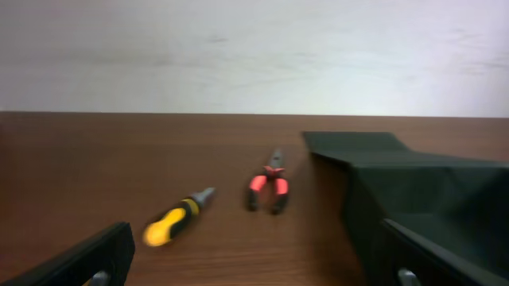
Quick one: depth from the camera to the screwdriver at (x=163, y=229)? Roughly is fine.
27 centimeters from the camera.
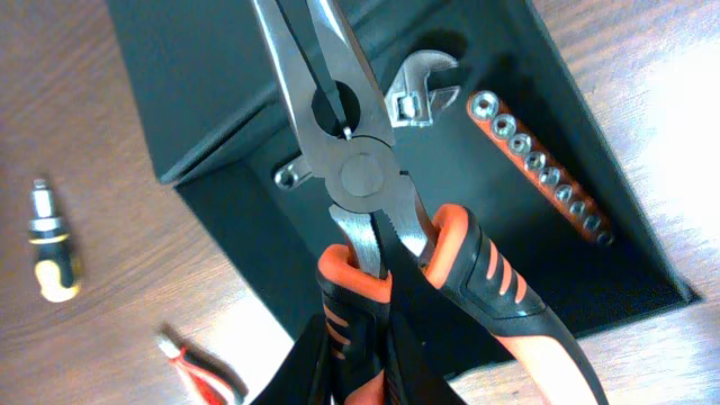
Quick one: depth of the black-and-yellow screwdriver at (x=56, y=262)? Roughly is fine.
33 centimeters from the camera.
